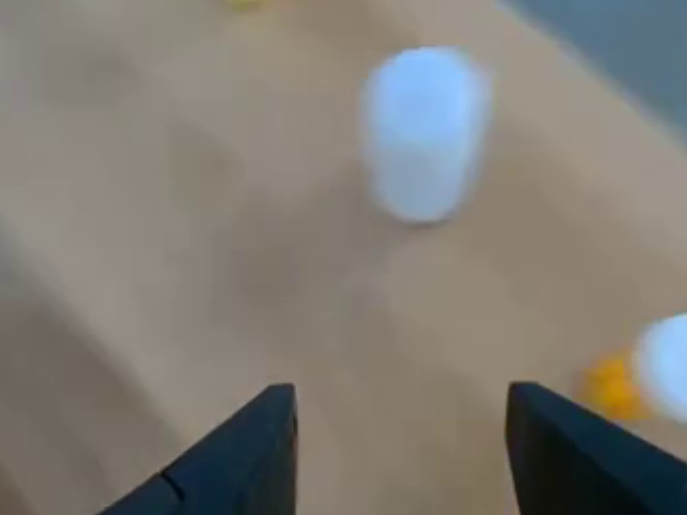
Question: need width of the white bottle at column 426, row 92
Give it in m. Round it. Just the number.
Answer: 0.03

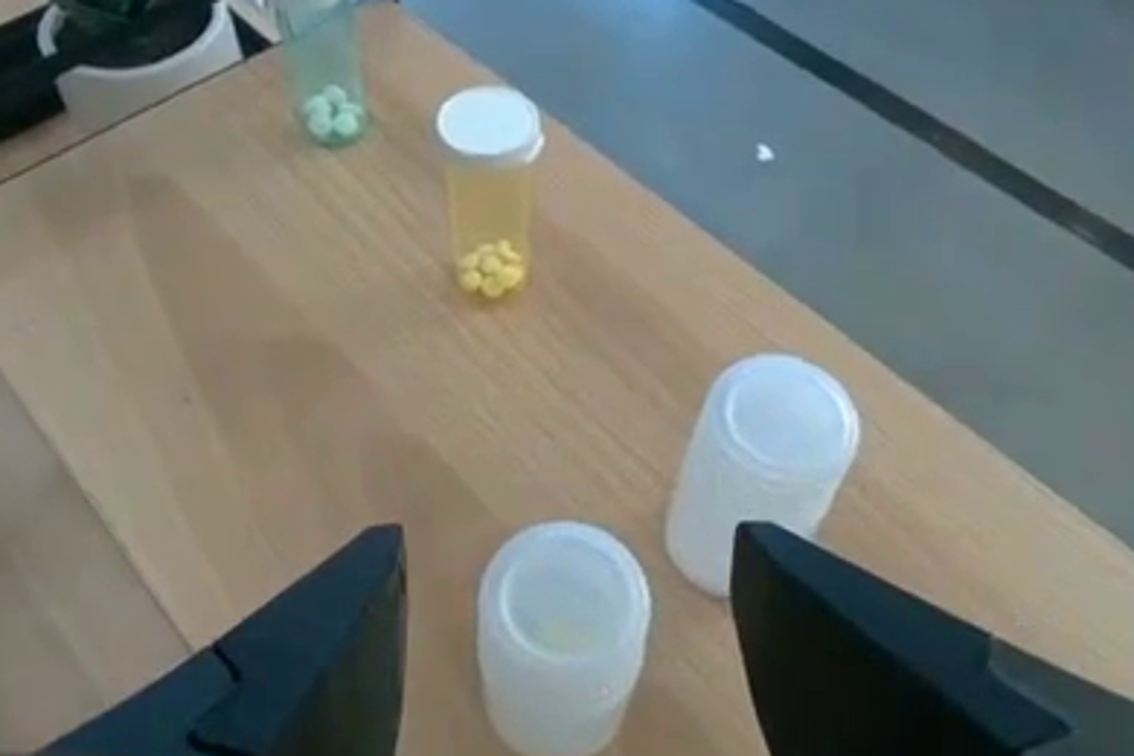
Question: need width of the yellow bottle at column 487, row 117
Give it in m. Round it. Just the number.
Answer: 0.02

